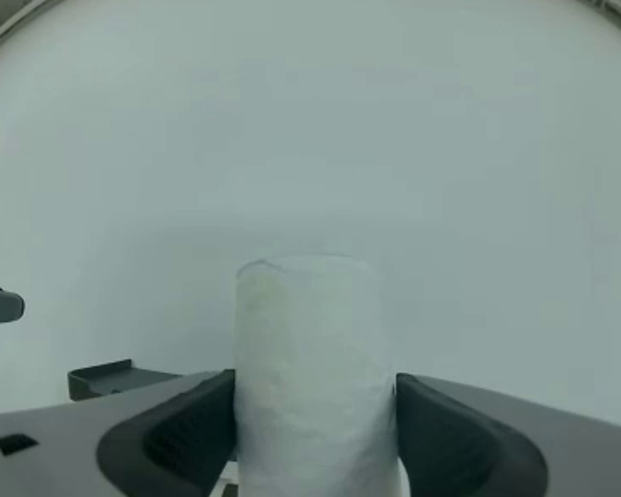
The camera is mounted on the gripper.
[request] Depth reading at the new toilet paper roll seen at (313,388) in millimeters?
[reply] approximately 77 mm
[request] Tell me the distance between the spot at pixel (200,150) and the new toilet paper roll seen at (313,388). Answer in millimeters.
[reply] approximately 300 mm
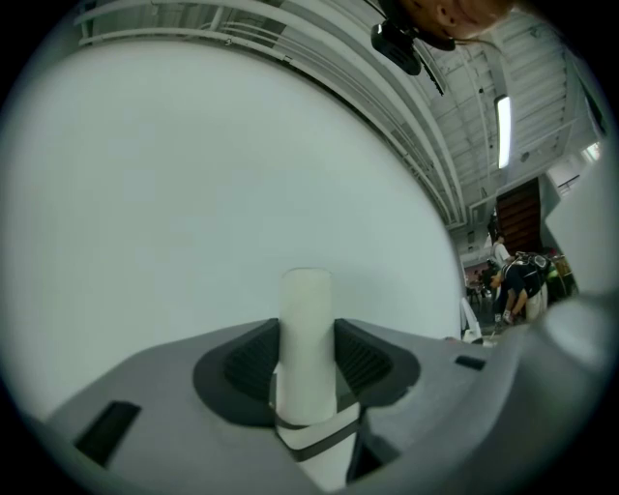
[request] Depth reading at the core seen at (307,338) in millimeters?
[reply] approximately 97 mm
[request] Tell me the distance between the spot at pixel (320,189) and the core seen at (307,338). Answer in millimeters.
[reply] approximately 298 mm
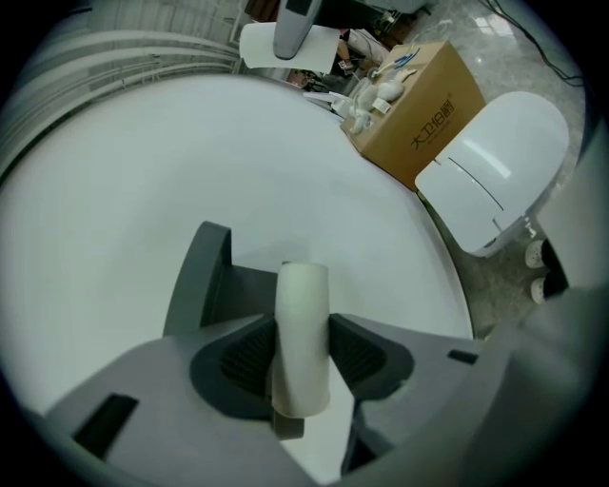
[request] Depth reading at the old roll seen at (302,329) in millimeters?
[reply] approximately 89 mm
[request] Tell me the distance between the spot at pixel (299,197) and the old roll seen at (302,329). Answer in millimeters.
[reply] approximately 261 mm
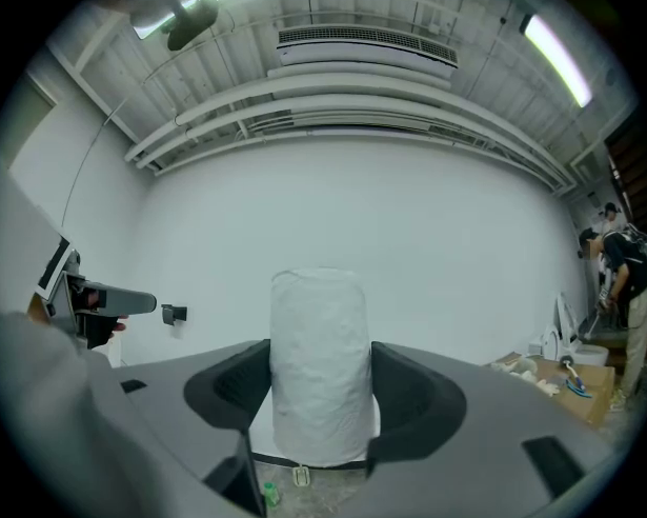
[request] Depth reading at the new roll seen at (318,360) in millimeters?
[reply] approximately 74 mm
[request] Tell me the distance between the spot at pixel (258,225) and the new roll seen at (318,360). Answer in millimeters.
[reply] approximately 1077 mm
